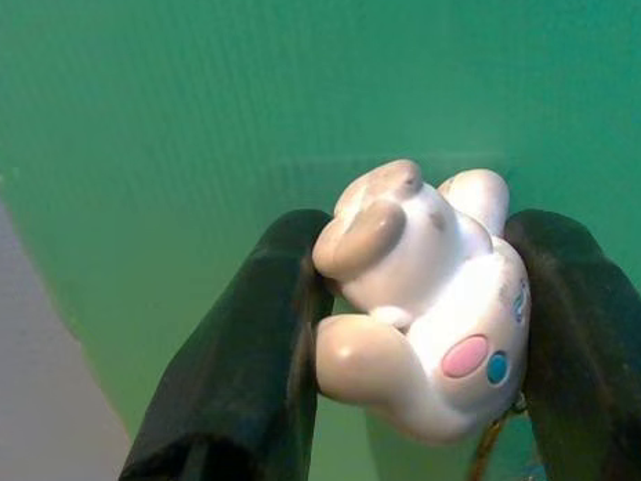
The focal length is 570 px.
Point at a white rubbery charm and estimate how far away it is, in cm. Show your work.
Location: (416, 255)
Opposite edges: (419, 168), (426, 440)
Span in the image = sqrt((426 - 419)^2 + (440 - 168)^2) = 272 px
Real span ≈ 3.8 cm
Depth = focal length * real span / span in the image = 570 * 3.8 / 272 = 8.0 cm
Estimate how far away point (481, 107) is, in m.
0.094
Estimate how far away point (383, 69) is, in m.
0.092
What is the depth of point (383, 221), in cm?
7.6
